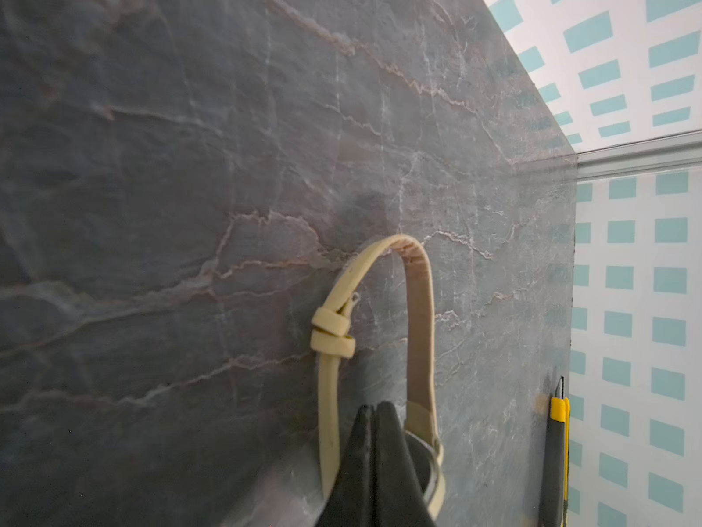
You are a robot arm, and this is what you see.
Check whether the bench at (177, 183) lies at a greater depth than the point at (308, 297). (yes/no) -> No.
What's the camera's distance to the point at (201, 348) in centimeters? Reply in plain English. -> Around 7.8 cm.
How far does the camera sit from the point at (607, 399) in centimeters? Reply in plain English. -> Estimated at 38.5 cm.
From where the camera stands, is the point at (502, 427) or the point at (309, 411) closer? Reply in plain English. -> The point at (309, 411) is closest.
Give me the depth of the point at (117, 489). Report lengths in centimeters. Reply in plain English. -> Estimated at 6.9 cm.
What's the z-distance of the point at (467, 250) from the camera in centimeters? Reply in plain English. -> It's about 16.9 cm away.
